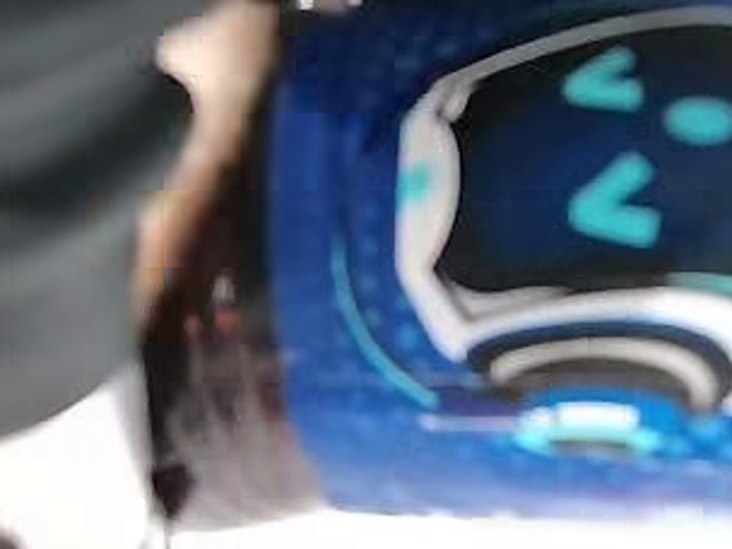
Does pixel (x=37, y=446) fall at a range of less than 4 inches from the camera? yes
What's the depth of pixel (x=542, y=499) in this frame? Pixel (x=542, y=499) sits about 8.5 centimetres away.
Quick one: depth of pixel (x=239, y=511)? Its depth is about 8.6 centimetres.
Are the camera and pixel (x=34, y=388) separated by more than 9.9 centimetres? no
